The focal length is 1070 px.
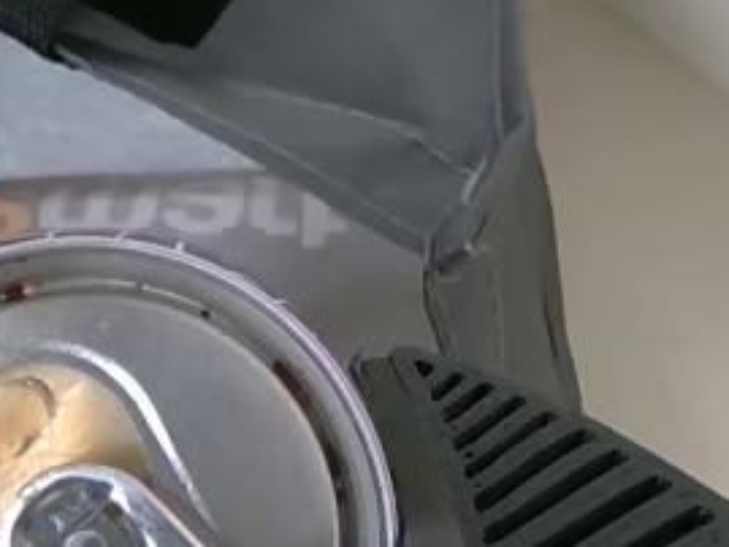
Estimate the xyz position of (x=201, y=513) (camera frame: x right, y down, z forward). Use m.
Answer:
(-0.014, 0.021, 0.091)

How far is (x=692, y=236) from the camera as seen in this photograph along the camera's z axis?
0.469 m

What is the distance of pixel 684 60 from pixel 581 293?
12.9 cm

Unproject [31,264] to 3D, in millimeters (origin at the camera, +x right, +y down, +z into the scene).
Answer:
(-30, -1, 92)

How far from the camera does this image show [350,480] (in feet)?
0.307

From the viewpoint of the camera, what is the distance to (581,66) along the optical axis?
521 millimetres

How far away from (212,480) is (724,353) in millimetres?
380

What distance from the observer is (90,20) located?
0.645 ft

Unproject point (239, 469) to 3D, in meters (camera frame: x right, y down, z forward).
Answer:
(-0.011, 0.017, 0.092)

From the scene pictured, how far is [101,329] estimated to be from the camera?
9.2 centimetres

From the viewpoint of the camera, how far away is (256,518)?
0.091 metres

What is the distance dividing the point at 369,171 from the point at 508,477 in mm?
95

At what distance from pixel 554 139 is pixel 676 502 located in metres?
0.423

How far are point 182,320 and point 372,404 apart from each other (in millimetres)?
24

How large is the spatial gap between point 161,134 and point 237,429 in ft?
0.523

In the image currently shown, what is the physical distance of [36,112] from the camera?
0.779 ft

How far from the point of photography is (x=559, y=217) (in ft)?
1.576

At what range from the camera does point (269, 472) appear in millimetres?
92
